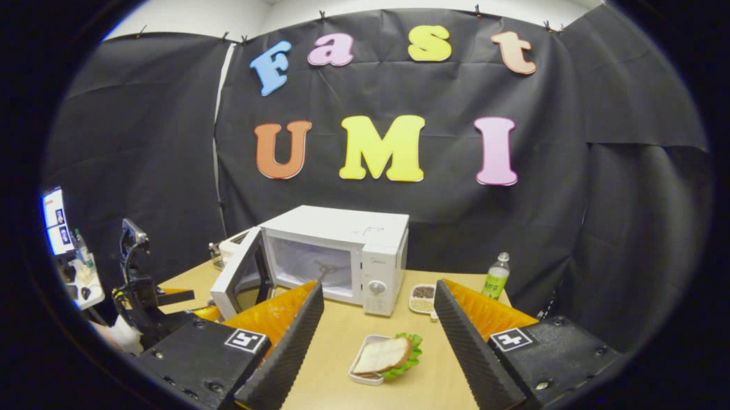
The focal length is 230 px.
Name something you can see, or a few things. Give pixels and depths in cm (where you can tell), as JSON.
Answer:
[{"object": "open oven", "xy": [341, 255]}, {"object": "sandwich", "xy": [383, 357], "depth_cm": 34.3}]

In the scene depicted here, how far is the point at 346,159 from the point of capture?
0.952 meters

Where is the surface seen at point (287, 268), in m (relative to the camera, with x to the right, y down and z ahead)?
(-0.264, 0.249, 0.708)

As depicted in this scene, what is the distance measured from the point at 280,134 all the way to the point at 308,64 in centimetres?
43.9

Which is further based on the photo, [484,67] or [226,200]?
[226,200]

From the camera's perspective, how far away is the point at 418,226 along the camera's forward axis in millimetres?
905

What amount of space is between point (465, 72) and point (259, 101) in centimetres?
104.5

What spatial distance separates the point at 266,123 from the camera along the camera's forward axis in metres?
1.022

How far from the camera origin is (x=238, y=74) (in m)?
0.986

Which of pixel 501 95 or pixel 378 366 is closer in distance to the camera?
pixel 378 366

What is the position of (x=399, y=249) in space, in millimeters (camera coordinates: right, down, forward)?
(86, 129, 550)

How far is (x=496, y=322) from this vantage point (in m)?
0.082

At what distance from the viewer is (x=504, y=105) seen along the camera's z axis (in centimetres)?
68.9

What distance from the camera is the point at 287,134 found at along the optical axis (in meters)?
1.002

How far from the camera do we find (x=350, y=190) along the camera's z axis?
0.974 m

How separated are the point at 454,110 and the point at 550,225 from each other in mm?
677

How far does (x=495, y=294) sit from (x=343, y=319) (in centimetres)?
43.3

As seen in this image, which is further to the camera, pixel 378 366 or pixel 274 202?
pixel 274 202
